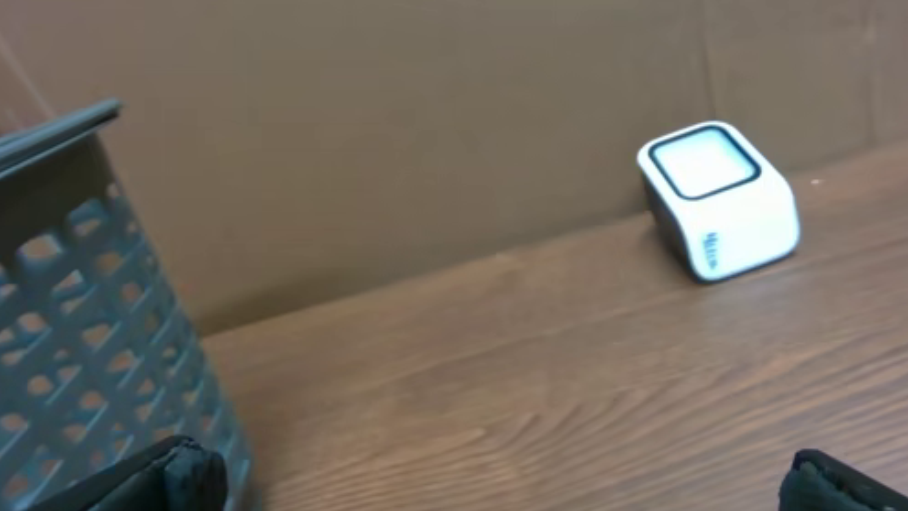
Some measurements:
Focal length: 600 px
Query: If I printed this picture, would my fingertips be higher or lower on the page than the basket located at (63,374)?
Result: lower
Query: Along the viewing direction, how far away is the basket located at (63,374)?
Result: 264 mm
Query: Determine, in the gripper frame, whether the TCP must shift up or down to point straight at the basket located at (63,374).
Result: down
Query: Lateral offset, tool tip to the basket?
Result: left: 195 mm
